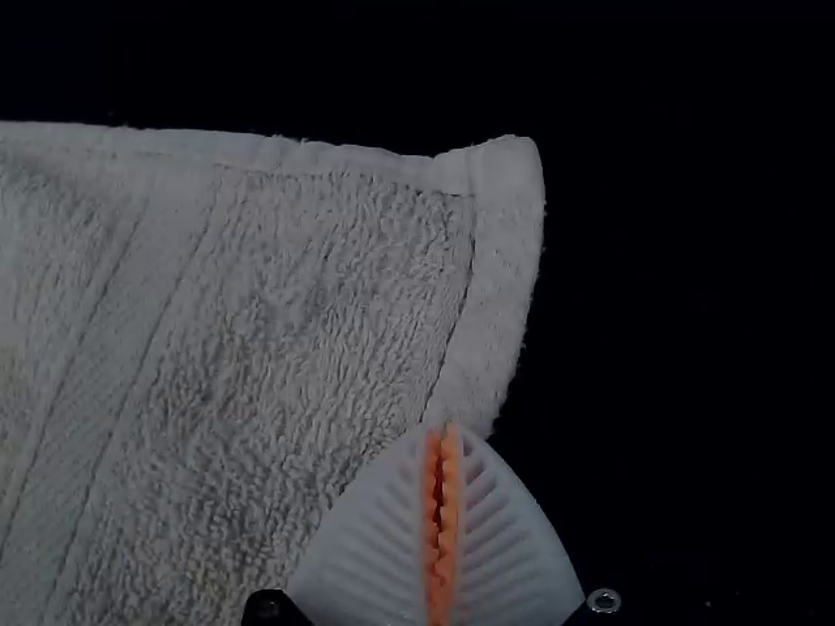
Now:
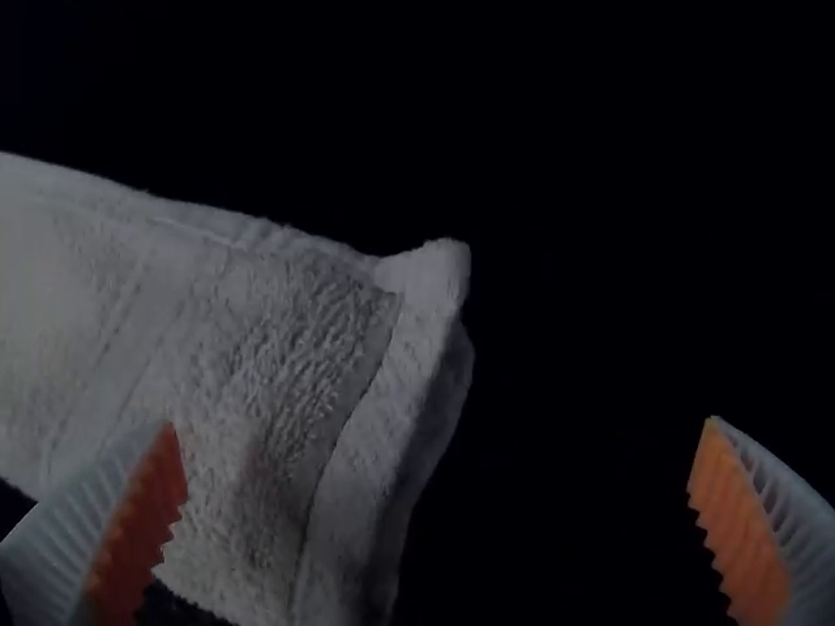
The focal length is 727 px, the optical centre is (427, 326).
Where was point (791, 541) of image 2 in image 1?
on the gripper
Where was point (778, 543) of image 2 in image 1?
on the gripper
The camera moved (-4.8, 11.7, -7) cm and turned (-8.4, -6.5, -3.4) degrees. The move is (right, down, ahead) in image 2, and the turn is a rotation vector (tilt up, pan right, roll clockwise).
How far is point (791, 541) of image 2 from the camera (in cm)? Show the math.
Match in image 1: it moves with the camera, so can't triangulate
Depth ≈ 9.1 cm
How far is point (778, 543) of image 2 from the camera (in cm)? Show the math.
Match in image 1: it moves with the camera, so can't triangulate
Depth ≈ 9.2 cm
